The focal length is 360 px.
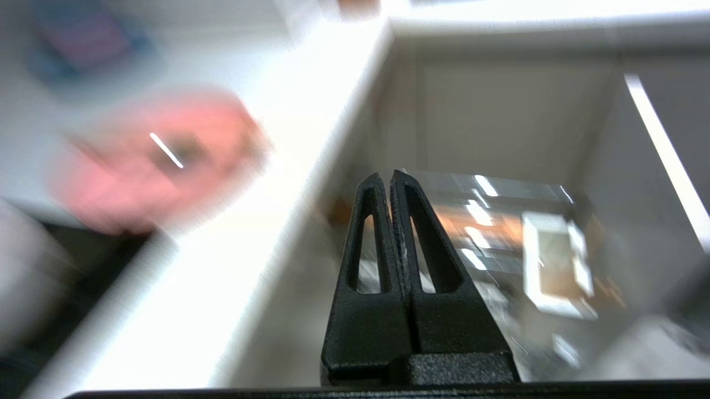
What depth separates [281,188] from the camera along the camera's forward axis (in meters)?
0.30

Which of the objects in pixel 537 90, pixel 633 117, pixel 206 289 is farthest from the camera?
pixel 537 90

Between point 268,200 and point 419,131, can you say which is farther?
point 419,131

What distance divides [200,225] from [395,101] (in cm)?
50.8

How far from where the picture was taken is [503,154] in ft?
2.37

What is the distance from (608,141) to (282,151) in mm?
482

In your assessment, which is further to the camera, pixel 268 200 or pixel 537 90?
pixel 537 90

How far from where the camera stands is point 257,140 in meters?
0.34

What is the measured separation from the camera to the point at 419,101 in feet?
2.25

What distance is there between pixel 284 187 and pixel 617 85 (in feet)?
1.90

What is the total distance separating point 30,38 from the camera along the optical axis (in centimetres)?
56.3

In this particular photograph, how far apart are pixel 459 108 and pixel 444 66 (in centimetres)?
9.0

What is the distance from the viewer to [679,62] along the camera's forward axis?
52.3 centimetres

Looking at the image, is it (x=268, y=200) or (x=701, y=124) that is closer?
(x=268, y=200)

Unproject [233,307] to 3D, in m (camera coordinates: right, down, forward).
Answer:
(-0.078, 0.069, 0.238)

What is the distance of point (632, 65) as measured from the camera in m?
0.54

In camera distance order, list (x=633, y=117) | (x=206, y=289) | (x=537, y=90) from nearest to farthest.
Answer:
(x=206, y=289) < (x=633, y=117) < (x=537, y=90)

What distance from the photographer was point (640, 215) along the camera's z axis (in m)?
0.41

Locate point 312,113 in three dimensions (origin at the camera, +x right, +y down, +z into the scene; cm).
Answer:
(-4.0, -9.1, 36.7)

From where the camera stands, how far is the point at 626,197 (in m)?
0.45

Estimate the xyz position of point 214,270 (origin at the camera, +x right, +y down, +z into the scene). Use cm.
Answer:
(-9.4, 4.7, 25.0)

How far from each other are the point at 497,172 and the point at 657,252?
407 mm

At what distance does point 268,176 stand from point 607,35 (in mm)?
546
